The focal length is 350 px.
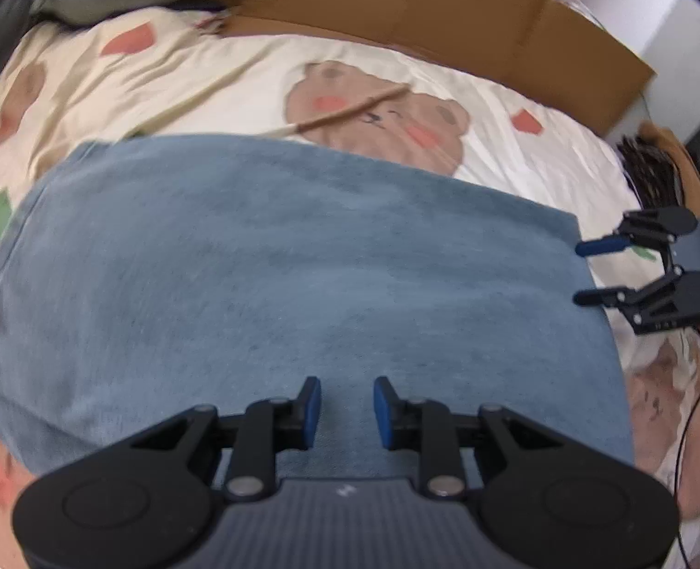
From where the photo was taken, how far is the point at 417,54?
48.5 centimetres

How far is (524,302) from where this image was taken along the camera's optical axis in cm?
23.3

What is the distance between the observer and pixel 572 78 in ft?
1.356

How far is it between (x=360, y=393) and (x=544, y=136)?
44.9 centimetres

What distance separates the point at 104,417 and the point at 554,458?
191 mm

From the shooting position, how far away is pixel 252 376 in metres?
0.169

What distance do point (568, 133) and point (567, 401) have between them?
0.447 m

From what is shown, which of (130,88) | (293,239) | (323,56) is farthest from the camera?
(323,56)

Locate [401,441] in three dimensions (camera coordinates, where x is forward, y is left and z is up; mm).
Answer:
(95, -16, -47)

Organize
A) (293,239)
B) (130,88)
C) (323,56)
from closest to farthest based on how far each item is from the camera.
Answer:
(293,239)
(130,88)
(323,56)

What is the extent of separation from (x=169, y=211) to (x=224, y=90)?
0.607 feet

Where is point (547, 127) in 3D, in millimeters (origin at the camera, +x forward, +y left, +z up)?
(422, -301, 246)

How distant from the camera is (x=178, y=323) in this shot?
172 millimetres

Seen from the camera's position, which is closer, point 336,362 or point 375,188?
point 336,362

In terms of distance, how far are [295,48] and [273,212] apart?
305 mm

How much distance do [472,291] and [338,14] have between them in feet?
1.736

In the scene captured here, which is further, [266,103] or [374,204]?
[266,103]

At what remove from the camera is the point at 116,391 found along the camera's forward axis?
143 mm

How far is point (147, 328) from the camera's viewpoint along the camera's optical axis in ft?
0.543

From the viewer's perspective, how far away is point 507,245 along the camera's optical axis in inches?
10.15

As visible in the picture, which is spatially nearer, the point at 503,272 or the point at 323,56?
the point at 503,272

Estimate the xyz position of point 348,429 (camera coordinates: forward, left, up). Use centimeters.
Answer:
(16.3, 0.1, -7.3)

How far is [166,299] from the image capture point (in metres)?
0.176
